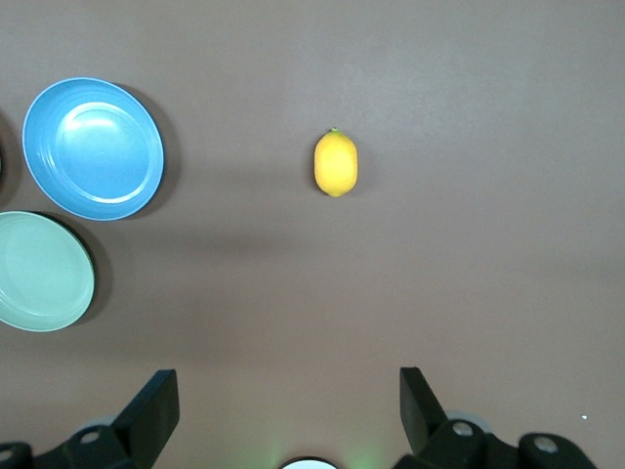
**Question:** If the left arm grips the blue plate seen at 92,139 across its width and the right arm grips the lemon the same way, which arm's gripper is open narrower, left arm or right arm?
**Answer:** right arm

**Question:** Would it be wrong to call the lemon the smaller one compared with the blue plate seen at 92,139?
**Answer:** no

